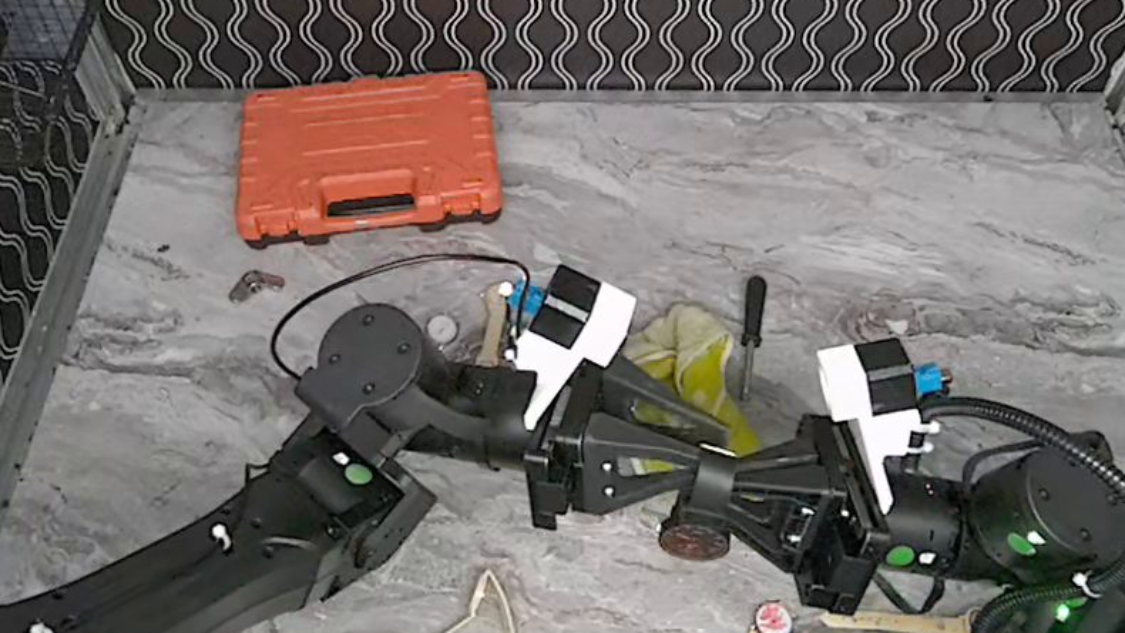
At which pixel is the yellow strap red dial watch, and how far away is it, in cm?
(772, 622), 85.7 cm
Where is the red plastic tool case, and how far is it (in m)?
(416, 153), 1.127 m
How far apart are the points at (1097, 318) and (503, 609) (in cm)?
64.2
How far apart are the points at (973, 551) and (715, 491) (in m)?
0.15
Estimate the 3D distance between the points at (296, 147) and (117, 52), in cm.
27.8
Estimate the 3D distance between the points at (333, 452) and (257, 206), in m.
0.50
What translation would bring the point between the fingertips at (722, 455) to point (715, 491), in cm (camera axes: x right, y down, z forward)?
-0.7, 1.5, -2.0
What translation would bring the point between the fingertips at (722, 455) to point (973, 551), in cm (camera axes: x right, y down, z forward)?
14.2, 5.4, 0.3
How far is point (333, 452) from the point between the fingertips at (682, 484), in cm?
20.3
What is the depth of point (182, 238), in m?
1.11
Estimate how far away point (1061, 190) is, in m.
1.16
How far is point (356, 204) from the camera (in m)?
1.10
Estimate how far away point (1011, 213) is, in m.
1.14
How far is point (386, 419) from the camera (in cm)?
56.8
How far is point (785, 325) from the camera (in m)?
1.05
